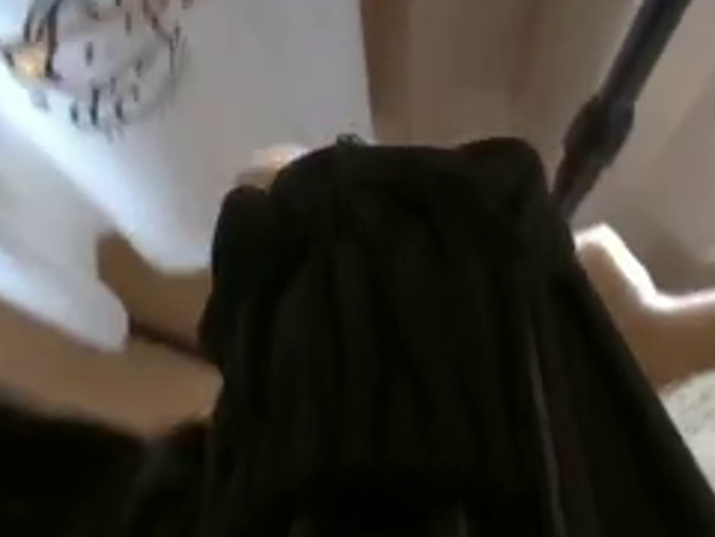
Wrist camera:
Q1. What's the range from the camera to the surface at [102, 192]?
A1. roughly 848 millimeters

Q2. Quick one: depth of the surface at [332, 31]?
A2. roughly 893 millimeters

Q3. Let me check the distance from the surface at [165, 231] to the surface at [332, 31].
A3. roughly 250 millimeters

Q4. How far away does the surface at [162, 395] sit from the point where this was shot?
A4. roughly 1312 millimeters

